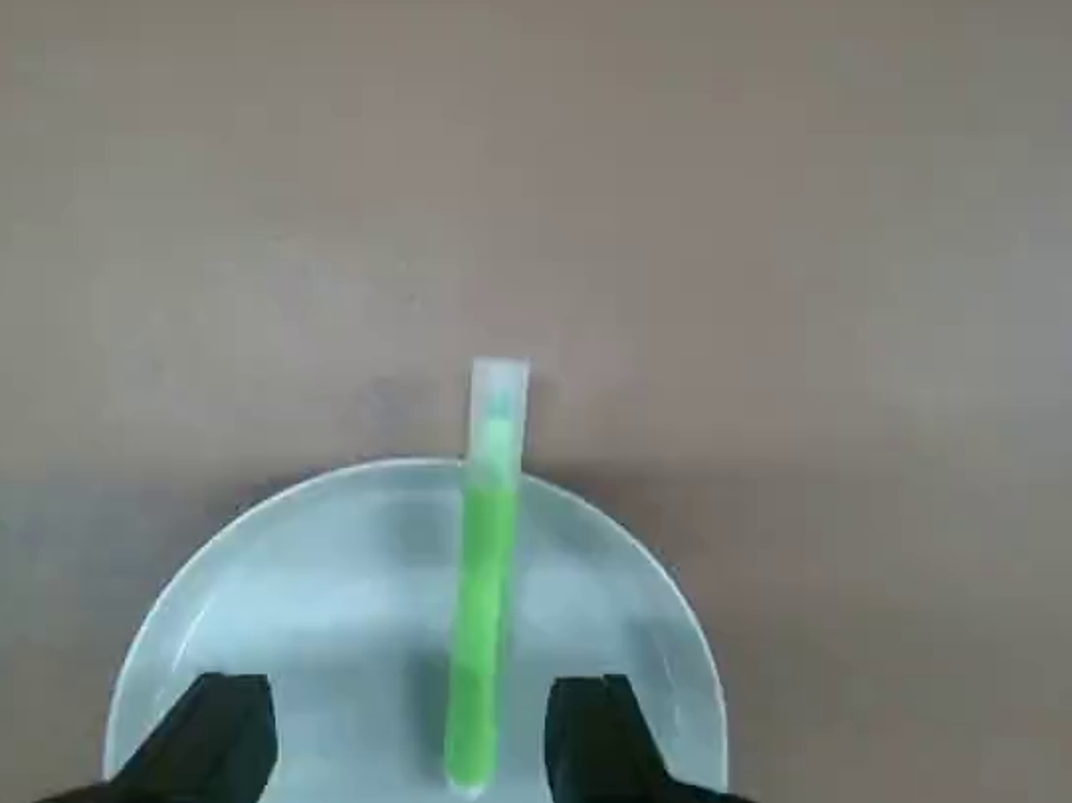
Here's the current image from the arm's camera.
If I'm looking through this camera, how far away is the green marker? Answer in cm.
22cm.

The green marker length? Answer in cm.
14cm.

